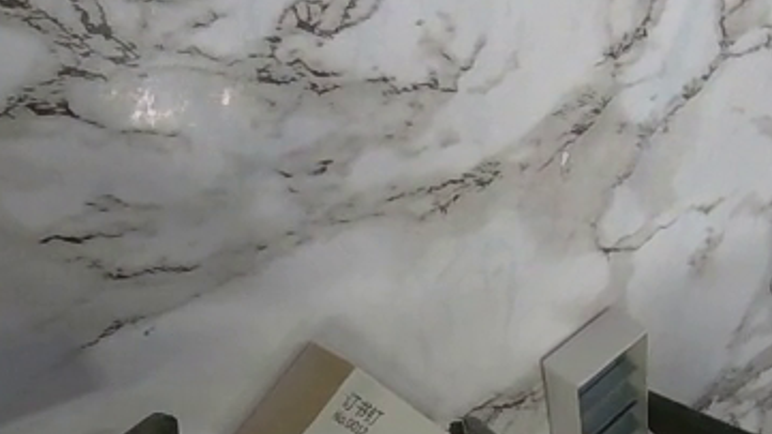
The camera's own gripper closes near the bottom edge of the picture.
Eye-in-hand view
Looking down the gripper's axis, the fingertips are behind the small white box @ (597, 368) by 2.6 in.
With respect to the gripper tips, the lateral displacement of the small white box @ (597, 368) is 3.1 in to the right.
